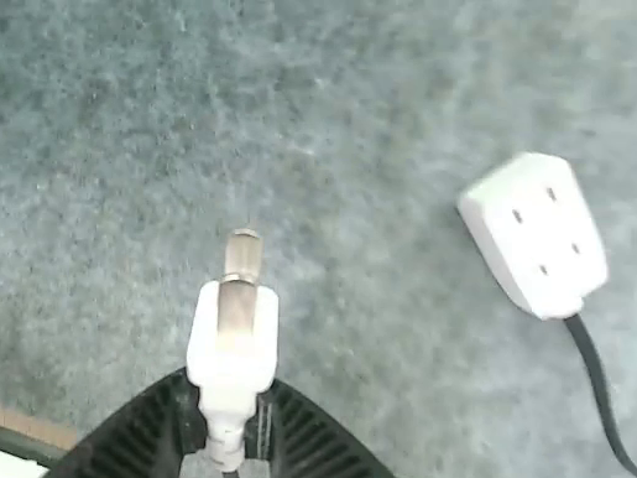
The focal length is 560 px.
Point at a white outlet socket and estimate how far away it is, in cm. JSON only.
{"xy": [534, 235], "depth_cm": 17.7}
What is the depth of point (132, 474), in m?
0.096
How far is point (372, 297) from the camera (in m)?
0.197
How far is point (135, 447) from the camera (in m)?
0.103
